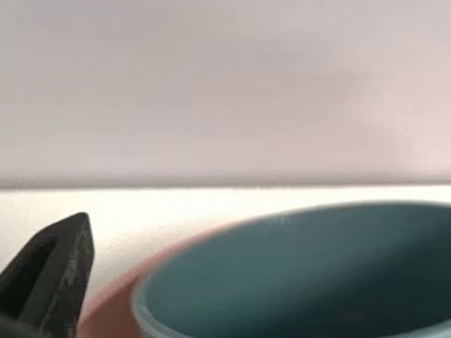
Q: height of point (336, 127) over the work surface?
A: ~3.3 centimeters
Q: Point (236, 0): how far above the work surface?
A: ~8.7 centimeters
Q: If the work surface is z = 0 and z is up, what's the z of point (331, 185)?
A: ~0.0 centimeters
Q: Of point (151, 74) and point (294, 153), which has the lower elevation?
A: point (294, 153)
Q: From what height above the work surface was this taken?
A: ~21.6 centimeters
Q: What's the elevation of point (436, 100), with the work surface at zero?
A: ~4.5 centimeters
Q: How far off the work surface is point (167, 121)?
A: ~3.6 centimeters
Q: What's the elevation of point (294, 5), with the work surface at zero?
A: ~8.5 centimeters
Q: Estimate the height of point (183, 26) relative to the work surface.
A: ~7.8 centimeters
